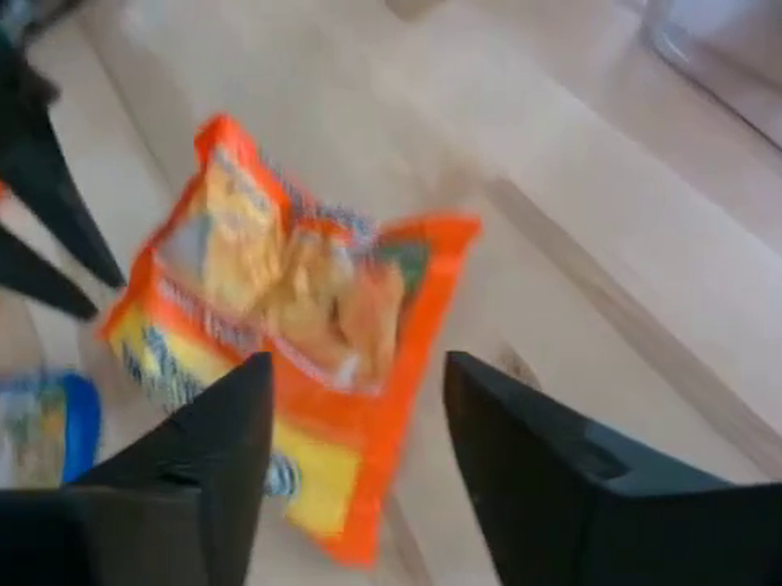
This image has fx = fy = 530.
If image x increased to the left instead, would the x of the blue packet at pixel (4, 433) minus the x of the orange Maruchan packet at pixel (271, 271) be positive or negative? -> Positive
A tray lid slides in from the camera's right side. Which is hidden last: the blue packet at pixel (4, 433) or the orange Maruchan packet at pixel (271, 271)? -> The blue packet
